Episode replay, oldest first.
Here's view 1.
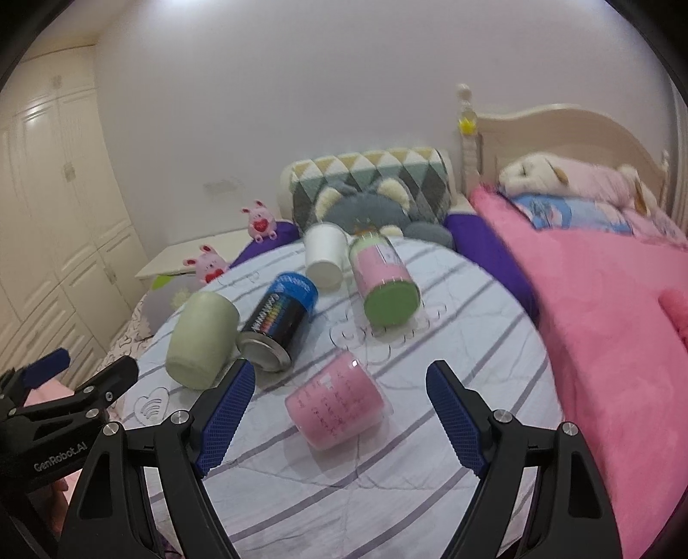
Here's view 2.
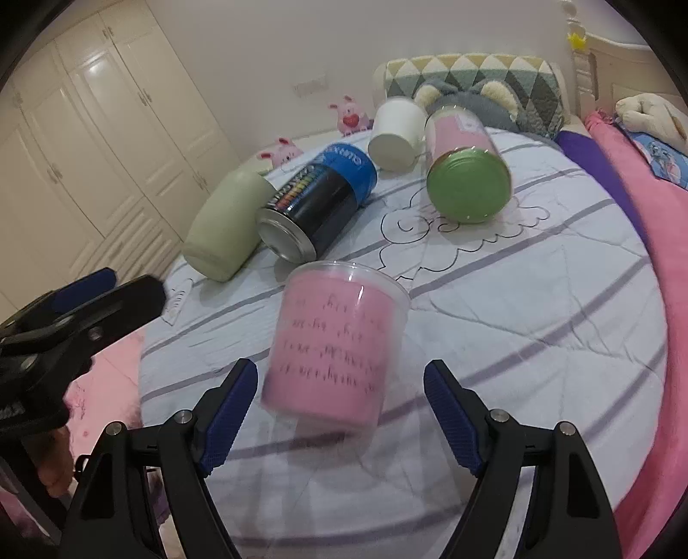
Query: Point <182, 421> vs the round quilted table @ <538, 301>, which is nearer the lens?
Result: It's point <182, 421>.
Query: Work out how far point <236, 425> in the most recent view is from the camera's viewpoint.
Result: 87 millimetres from the camera.
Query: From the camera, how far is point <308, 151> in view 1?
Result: I'd estimate 1115 millimetres.
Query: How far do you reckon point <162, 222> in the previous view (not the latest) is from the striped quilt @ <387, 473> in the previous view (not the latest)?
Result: They're about 1931 millimetres apart.
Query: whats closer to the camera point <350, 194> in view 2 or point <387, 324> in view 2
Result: The nearer one is point <387, 324> in view 2.
